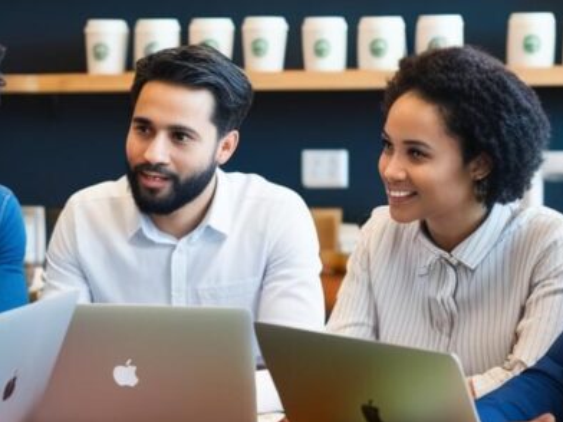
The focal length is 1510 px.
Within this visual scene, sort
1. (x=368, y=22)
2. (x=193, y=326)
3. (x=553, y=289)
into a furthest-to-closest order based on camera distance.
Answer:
(x=368, y=22) → (x=553, y=289) → (x=193, y=326)

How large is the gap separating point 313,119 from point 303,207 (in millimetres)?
1473

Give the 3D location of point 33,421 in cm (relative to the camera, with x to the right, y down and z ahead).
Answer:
(-32, 27, 192)

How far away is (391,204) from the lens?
2399 millimetres

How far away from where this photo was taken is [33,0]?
4125mm

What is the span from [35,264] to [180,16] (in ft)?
2.60

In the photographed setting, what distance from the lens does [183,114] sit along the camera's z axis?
8.23ft

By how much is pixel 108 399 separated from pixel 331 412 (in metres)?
0.38

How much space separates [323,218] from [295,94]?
0.39m

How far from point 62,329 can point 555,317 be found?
0.84 metres

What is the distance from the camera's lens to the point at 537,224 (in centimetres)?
239

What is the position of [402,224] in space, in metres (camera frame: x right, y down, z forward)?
(0.20, 0.02, 2.49)

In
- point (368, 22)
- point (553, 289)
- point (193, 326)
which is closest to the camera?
point (193, 326)

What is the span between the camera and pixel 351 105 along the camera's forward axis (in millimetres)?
4081

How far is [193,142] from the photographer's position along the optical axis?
2.51 metres

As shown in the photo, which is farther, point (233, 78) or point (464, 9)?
point (464, 9)

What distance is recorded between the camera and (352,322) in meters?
2.48

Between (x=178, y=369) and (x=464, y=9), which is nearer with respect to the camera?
(x=178, y=369)

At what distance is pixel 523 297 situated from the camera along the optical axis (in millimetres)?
2370

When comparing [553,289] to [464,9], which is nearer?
[553,289]

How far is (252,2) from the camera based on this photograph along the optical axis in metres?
4.06

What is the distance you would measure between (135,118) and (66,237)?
24 centimetres

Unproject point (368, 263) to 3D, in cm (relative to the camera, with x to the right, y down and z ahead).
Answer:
(14, 9, 251)
